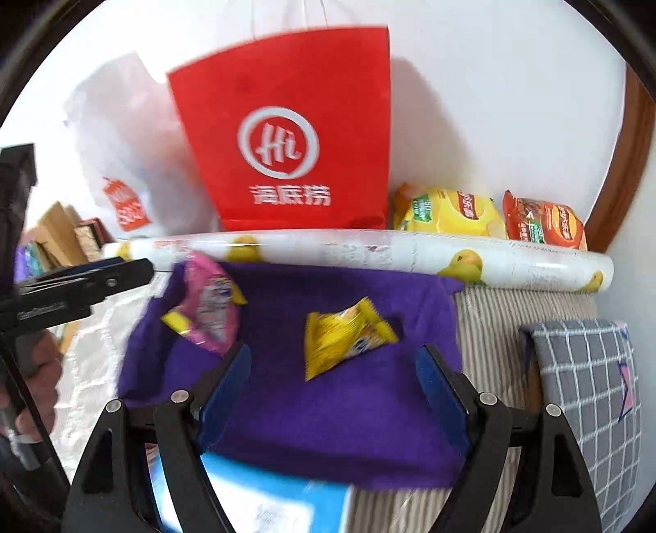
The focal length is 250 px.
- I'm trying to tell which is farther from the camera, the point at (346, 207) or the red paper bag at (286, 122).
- The point at (346, 207), it's more distant.
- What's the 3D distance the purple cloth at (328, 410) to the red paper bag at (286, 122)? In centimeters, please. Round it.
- My estimate is 27 cm.
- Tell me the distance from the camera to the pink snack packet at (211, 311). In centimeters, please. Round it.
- I'd say 23 cm.
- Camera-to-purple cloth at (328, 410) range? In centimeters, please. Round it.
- Depth: 21 cm.
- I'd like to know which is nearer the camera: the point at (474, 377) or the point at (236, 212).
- That would be the point at (474, 377).
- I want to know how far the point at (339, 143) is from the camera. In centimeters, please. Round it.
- Depth: 22 cm.
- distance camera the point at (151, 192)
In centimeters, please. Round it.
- 25 cm from the camera.
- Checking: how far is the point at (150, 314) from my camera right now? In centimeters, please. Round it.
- I'd estimate 24 cm.
